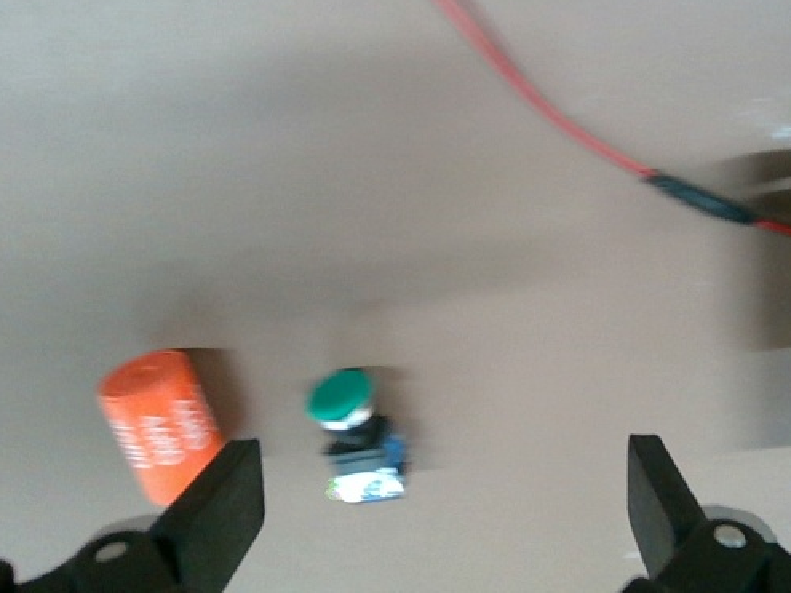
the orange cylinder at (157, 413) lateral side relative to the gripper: left
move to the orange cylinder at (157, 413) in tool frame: left: 6.8 inches / down: 2.5 inches / forward: 6.8 inches
